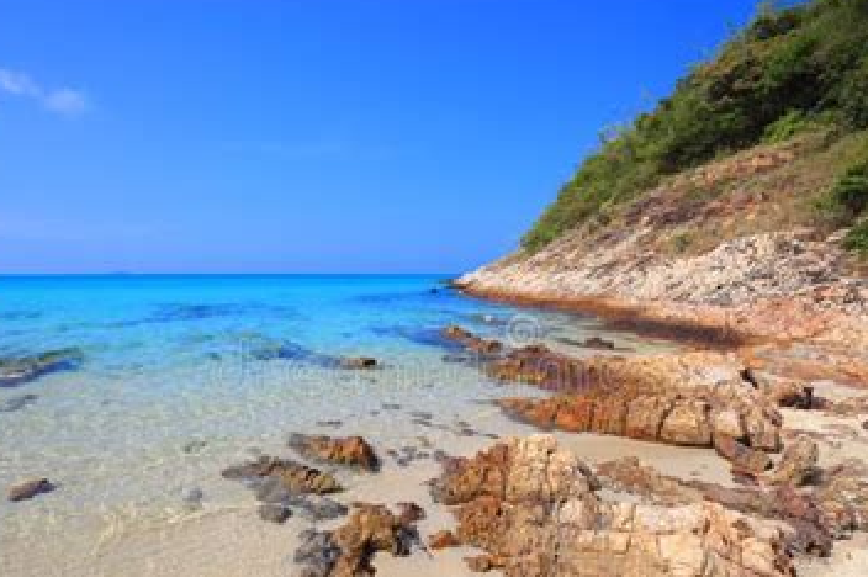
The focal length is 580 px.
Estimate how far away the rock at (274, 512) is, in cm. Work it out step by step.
Opposite edges: (257, 510), (292, 515)
Actual span ≈ 35.0 cm
Apparent span = sqrt((292 - 257)^2 + (515 - 510)^2) = 35 px
Distance = focal length * actual span / apparent span = 580 * 35.0 / 35 = 580.0 cm
